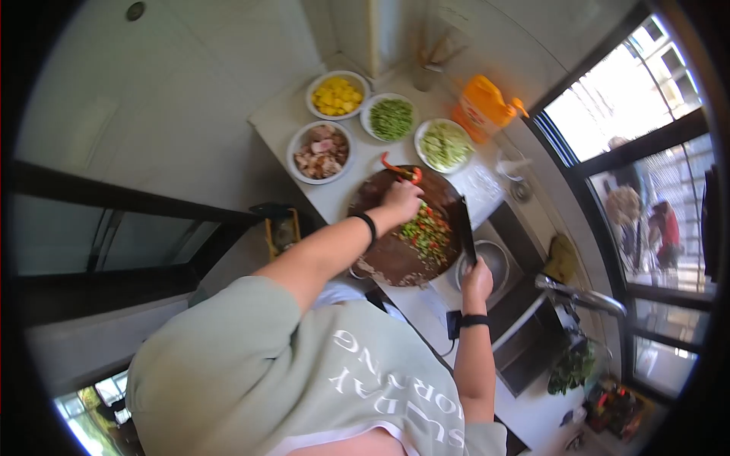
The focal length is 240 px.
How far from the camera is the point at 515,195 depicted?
0.628 meters

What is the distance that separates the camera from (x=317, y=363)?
0.194 meters

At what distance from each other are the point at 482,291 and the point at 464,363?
16.8 centimetres

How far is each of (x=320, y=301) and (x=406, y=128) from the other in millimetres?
535

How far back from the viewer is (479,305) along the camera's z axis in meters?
0.438

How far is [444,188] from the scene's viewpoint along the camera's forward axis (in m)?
0.620

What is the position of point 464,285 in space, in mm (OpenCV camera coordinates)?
(223, 137, 475)

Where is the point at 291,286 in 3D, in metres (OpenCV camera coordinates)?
(-0.097, 0.084, 0.295)

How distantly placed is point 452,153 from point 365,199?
289 millimetres

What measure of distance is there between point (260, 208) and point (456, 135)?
0.825 metres

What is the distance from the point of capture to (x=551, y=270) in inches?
21.99

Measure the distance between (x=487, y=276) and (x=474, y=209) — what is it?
22.8 centimetres

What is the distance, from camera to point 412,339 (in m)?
0.346

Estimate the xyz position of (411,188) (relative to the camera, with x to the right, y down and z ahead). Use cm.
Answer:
(11.6, -8.6, 56.7)

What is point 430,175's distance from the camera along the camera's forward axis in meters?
0.623

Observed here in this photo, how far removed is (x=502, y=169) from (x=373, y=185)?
38.7 cm

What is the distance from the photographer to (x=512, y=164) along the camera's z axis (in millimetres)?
608

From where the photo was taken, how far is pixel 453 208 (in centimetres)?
62.0
